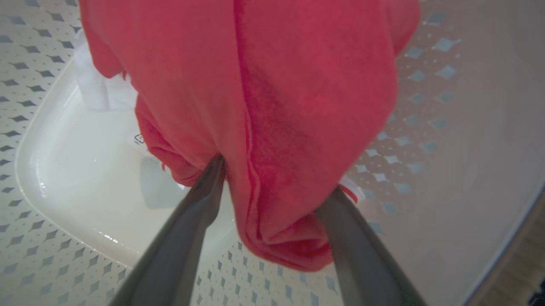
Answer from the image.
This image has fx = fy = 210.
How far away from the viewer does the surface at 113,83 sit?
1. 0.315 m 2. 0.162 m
2.
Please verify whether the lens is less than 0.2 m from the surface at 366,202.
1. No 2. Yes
2.
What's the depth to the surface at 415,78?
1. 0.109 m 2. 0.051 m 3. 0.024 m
1.
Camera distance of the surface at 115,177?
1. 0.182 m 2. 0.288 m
1.
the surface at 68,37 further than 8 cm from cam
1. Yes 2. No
1.
